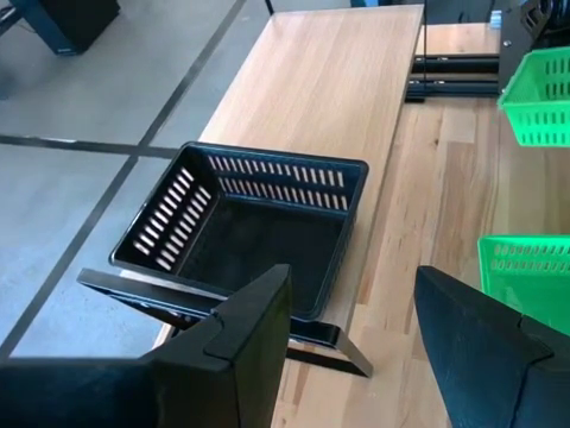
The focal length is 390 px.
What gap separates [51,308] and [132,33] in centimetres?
231.5

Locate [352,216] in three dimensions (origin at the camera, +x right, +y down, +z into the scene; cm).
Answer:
(4.2, 0.2, 23.6)

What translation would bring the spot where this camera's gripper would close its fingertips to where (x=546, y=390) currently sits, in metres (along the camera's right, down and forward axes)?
(0.016, 0.006, -0.056)

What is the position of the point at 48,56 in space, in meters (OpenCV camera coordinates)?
(-1.869, -1.251, 3.256)

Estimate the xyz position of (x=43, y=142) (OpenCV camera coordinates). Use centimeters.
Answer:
(-148.7, -44.5, 253.9)

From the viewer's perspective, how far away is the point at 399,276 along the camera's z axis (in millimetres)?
409

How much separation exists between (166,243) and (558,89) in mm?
478

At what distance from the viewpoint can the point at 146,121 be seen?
2.39m

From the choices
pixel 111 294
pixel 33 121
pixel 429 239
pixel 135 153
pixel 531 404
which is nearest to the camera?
pixel 531 404

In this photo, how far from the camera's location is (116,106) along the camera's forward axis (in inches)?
101.58

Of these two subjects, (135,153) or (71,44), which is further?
(71,44)

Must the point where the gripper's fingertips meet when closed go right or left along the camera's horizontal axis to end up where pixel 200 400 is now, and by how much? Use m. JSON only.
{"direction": "left", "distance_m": 0.032}

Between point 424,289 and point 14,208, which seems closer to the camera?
point 424,289

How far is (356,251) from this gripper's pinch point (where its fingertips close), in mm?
172

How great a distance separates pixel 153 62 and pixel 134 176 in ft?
3.75

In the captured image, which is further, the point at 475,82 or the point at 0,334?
the point at 0,334

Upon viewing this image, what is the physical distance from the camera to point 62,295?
1.74 meters

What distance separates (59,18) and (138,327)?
2525 millimetres

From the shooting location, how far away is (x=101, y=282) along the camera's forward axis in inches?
11.21

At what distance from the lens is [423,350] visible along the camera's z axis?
359mm

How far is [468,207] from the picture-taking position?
43.1cm

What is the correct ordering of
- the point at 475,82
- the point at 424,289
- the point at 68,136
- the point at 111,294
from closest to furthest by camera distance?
the point at 424,289 < the point at 111,294 < the point at 475,82 < the point at 68,136

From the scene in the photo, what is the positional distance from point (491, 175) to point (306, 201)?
273 mm

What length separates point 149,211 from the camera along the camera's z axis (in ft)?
0.95

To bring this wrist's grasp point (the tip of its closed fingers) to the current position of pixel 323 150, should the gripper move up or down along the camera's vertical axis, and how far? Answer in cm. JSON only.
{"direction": "up", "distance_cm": 7.7}

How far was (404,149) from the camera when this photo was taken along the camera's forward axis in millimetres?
510

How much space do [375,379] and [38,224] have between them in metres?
2.17
